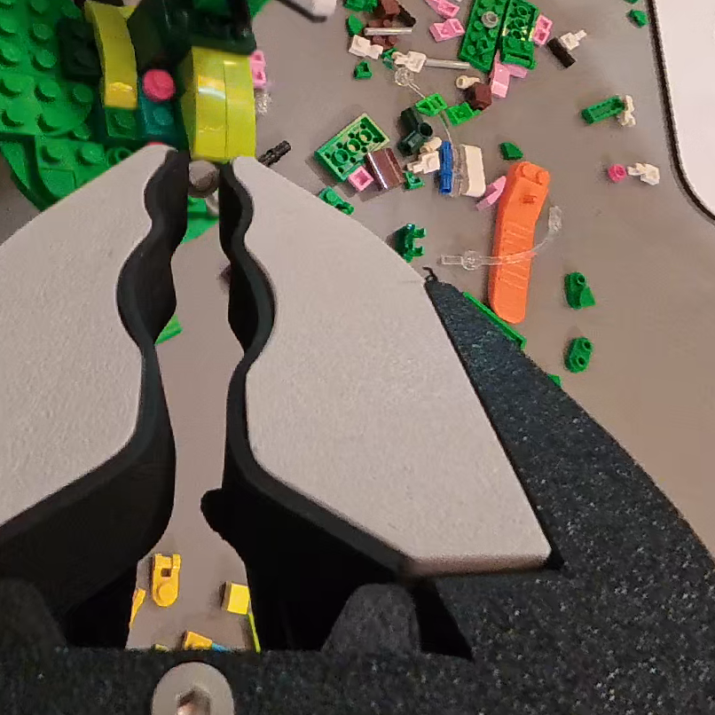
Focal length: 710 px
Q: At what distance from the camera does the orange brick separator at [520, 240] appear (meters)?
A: about 0.319 m
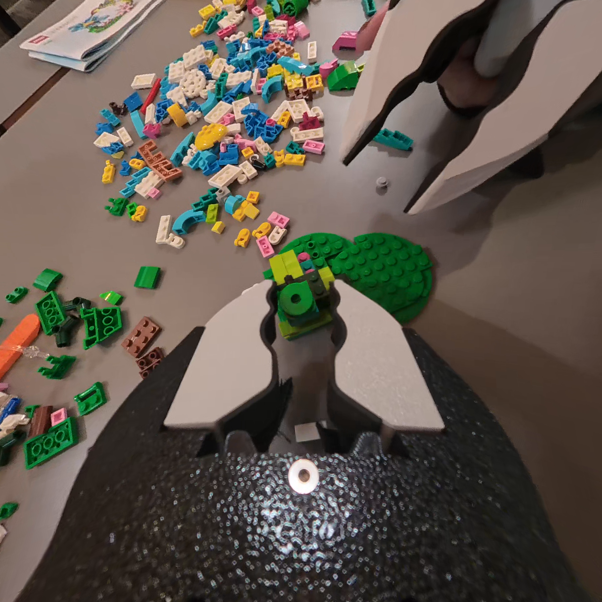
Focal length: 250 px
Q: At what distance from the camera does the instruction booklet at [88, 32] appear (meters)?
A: about 0.316 m
